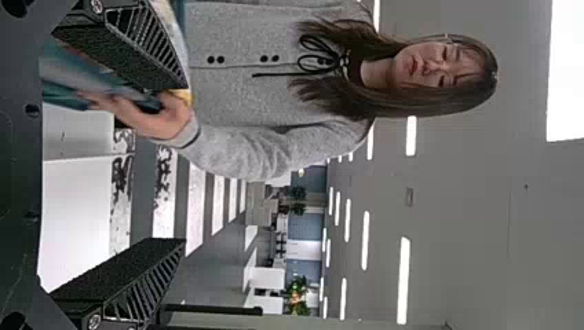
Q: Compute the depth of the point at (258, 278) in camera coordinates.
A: 743cm
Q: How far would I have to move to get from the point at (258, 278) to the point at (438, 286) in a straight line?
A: 513cm
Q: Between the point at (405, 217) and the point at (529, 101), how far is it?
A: 251cm
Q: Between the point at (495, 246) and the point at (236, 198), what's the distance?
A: 412cm
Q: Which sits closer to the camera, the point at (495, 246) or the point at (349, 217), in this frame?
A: the point at (495, 246)
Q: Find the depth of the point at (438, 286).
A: 317cm
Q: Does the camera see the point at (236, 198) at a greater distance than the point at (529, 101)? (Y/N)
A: Y
